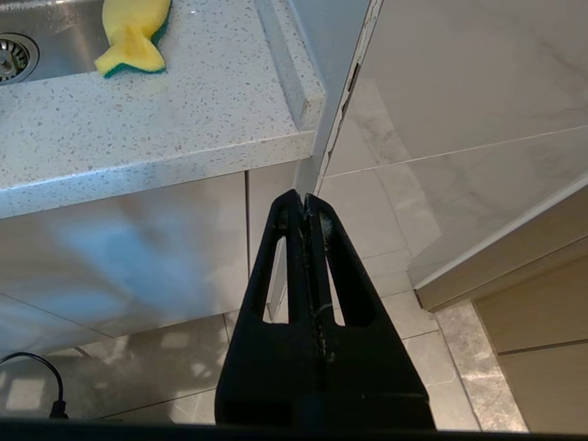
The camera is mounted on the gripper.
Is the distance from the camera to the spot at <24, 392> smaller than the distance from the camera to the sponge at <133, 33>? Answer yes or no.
No
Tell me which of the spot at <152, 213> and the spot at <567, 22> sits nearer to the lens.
The spot at <567, 22>
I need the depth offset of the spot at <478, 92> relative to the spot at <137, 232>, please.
-0.149 metres
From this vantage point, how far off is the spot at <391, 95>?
0.262 metres
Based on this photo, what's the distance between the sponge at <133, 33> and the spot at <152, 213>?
0.171 metres
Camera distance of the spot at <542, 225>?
0.619 metres
